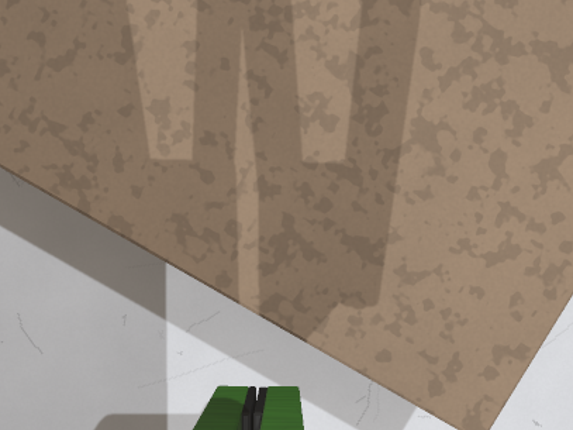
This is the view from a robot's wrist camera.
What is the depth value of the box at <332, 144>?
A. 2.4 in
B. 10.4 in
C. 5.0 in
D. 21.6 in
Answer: C.
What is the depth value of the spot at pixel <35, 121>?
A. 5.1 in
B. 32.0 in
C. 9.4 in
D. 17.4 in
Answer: A.
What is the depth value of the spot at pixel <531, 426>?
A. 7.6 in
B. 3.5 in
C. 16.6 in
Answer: A.
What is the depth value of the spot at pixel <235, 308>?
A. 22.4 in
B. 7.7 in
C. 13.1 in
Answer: B.
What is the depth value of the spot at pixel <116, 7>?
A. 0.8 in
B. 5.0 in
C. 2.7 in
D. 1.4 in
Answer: B.
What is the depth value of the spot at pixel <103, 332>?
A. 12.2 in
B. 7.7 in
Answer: B.
